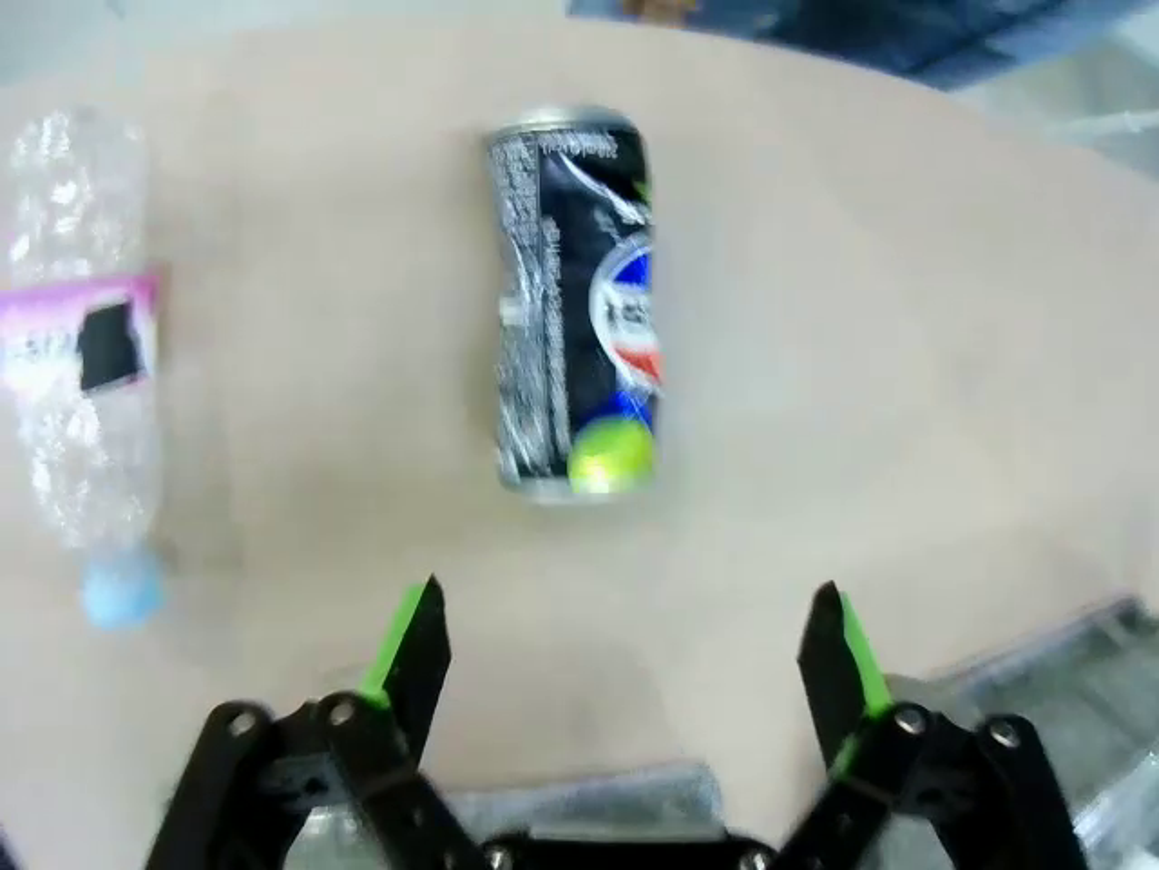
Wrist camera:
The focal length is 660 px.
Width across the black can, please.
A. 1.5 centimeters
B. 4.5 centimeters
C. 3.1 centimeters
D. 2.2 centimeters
B. 4.5 centimeters
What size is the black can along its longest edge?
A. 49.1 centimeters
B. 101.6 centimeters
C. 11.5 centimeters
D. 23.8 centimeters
C. 11.5 centimeters
